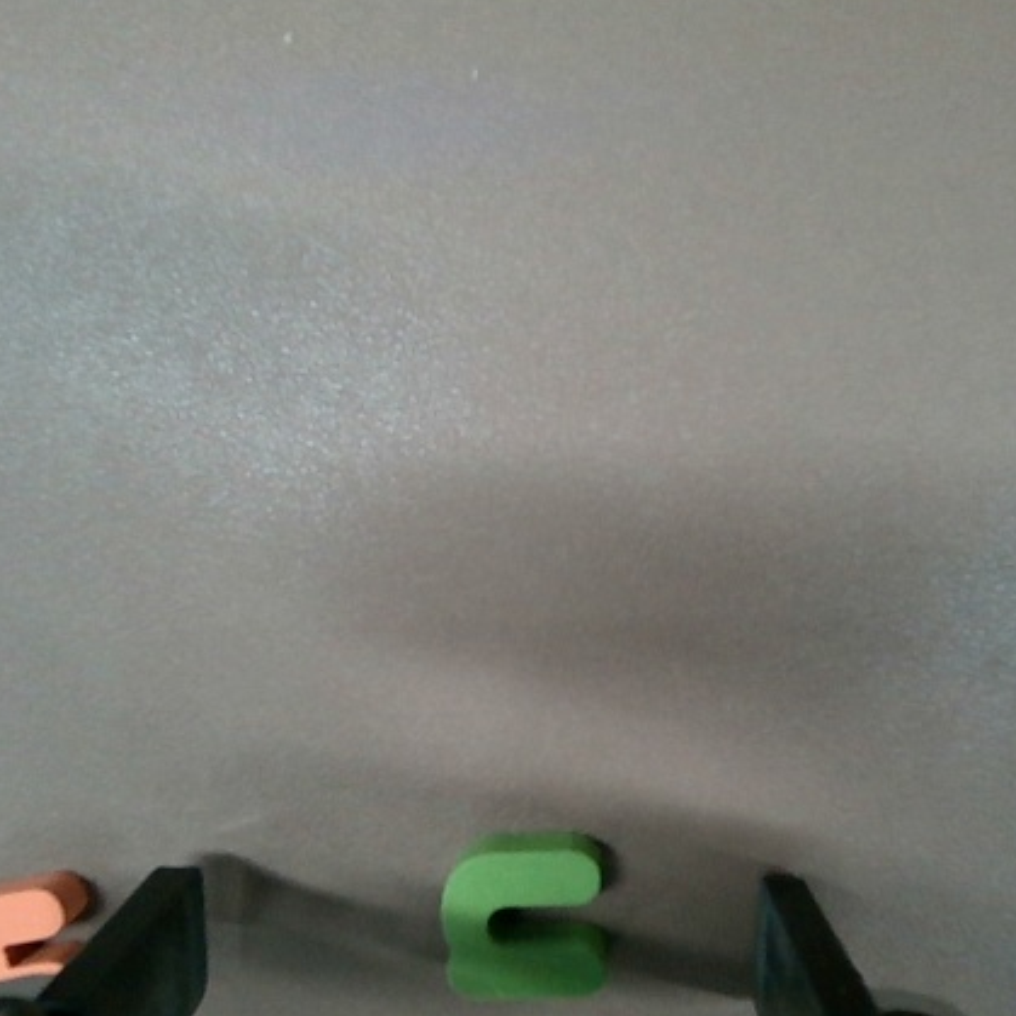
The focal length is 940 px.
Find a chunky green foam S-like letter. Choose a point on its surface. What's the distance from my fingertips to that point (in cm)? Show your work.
Where the fingertips would meet: pixel (482, 921), depth: about 16.4 cm
Chunky green foam S-like letter: pixel (503, 954), depth: about 14.0 cm
Forward = object depth - fingertip depth = 14.0 - 16.4 = -2.4 cm
Right of the fingertips: about 0.5 cm
Down from the fingertips: about -0.4 cm
Total distance = sqrt(forward^2 + right^2 + down^2) = sqrt((-2.4)^2 + 0.5^2 + (-0.4)^2) = 2.5 cm
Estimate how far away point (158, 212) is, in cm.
13.9
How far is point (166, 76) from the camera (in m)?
0.14
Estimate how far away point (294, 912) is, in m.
0.15
